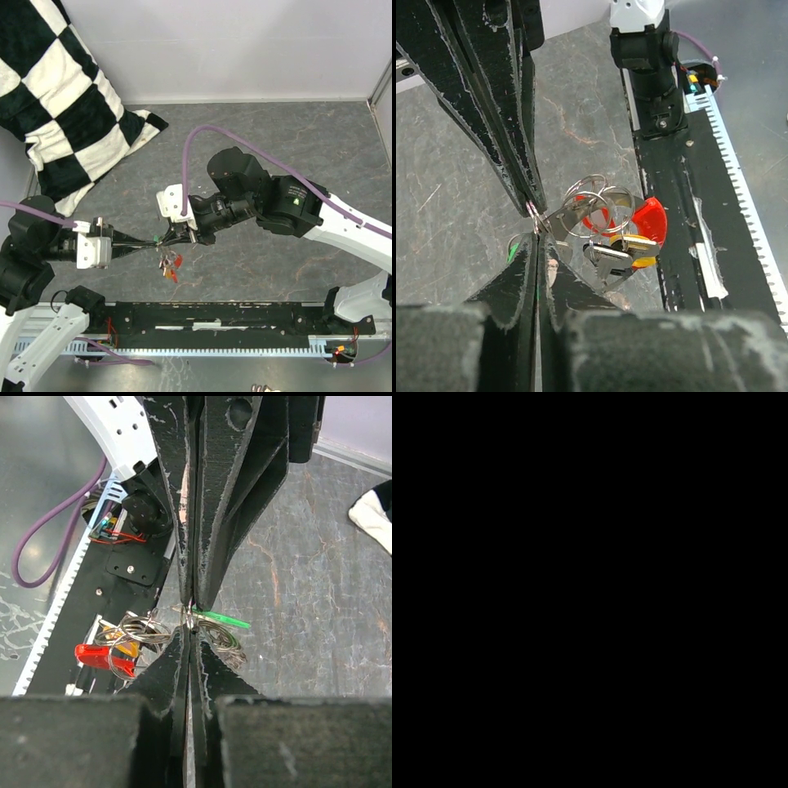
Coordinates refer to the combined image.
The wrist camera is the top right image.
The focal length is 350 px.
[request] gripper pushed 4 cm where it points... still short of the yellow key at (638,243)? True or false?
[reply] false
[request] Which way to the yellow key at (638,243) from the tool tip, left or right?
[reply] right
